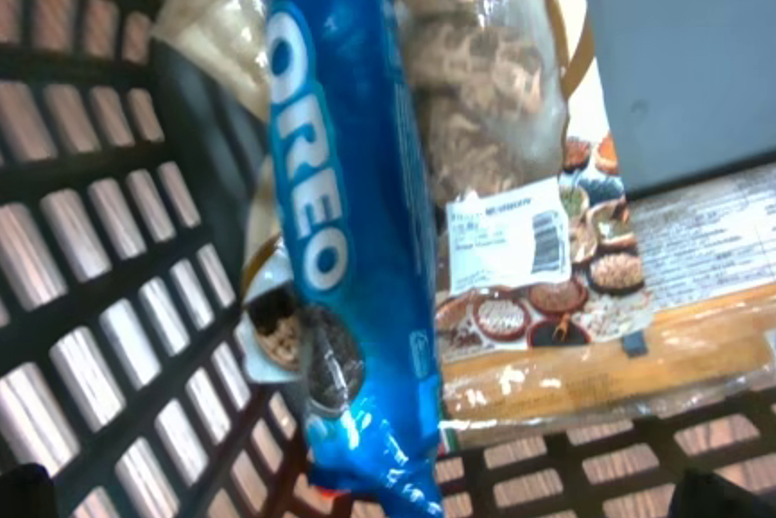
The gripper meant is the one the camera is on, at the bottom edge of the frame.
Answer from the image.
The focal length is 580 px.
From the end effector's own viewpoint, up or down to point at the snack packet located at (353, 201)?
Up.
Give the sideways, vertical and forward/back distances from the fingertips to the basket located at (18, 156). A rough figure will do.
Left 10 cm / up 3 cm / forward 10 cm.
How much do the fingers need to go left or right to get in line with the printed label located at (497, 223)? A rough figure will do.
Right 5 cm.
